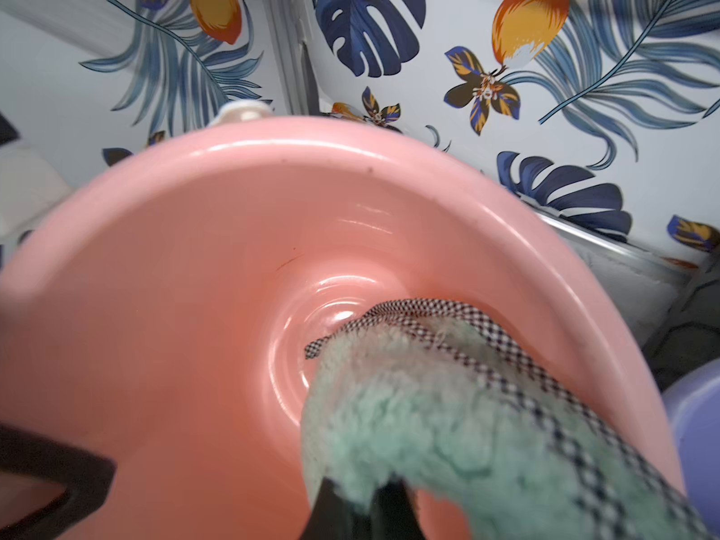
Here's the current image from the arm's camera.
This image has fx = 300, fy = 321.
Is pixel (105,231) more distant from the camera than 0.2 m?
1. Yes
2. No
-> 2. No
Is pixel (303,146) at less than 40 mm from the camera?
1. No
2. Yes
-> 1. No
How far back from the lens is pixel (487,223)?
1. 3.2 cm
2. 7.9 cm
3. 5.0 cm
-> 2. 7.9 cm
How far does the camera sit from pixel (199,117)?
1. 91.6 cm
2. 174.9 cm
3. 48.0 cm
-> 3. 48.0 cm
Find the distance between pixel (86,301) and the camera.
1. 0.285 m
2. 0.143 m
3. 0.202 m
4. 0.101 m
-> 4. 0.101 m
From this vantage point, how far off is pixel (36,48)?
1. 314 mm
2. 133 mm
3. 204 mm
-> 1. 314 mm
